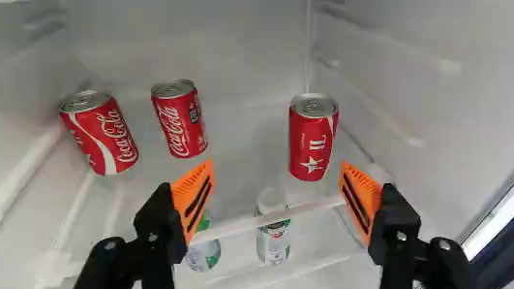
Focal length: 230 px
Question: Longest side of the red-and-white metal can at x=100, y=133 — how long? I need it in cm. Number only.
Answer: 11.2

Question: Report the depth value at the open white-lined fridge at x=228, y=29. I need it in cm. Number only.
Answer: 40.1

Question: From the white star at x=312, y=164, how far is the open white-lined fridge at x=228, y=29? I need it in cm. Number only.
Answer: 27.5

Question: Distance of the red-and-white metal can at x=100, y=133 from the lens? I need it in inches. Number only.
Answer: 10.8

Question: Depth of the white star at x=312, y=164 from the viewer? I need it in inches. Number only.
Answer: 11.2

